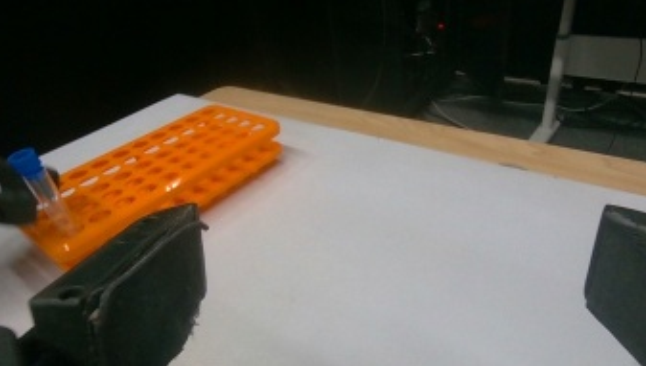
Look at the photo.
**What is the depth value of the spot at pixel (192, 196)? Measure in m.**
0.41 meters.

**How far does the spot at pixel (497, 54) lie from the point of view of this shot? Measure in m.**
1.62 meters.

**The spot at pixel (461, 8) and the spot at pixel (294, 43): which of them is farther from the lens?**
The spot at pixel (461, 8).

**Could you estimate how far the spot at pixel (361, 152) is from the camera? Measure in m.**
0.48 meters.

